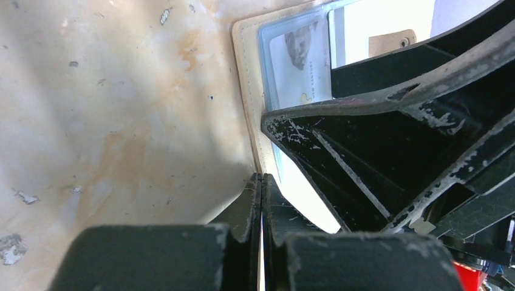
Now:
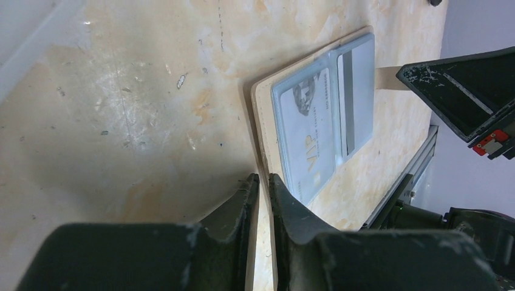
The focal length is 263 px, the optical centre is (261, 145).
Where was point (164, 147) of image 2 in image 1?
[147, 91]
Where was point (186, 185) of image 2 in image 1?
[173, 139]
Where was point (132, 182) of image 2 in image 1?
[110, 129]
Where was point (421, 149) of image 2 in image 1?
hidden
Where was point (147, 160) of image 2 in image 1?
[128, 105]
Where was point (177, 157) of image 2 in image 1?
[163, 106]
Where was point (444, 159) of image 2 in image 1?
hidden
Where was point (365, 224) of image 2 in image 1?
hidden
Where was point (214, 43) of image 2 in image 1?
out of view
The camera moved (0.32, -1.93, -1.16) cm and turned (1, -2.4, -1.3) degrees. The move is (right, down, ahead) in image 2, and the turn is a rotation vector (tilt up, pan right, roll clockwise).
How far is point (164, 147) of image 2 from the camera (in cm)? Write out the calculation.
Same point in image 1: (147, 91)
Lens distortion: small
With the camera's turn undone = (147, 91) rotated by (-1, 2.4, 1.3) degrees = (161, 94)
Disparity in y = 94 - 147 = -53 px
Pixels from centre = 94 - 145 = -51 px
Depth = (focal length * move down - pixels from centre * move ahead) / disparity = (263 * (-1.93) - (-51) * (-1.16)) / (-53) = (-507.59 - 59.16) / (-53) = -566.75 / (-53) = 10.7 cm
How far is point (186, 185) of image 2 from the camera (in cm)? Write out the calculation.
Same point in image 1: (173, 139)
Lens distortion: small
With the camera's turn undone = (173, 139) rotated by (-1, 2.4, 1.3) degrees = (185, 142)
Disparity in y = 142 - 185 = -43 px
Pixels from centre = 142 - 145 = -3 px
Depth = (focal length * move down - pixels from centre * move ahead) / disparity = (263 * (-1.93) - (-3) * (-1.16)) / (-43) = (-507.59 - 3.48) / (-43) = -511.07 / (-43) = 11.9 cm
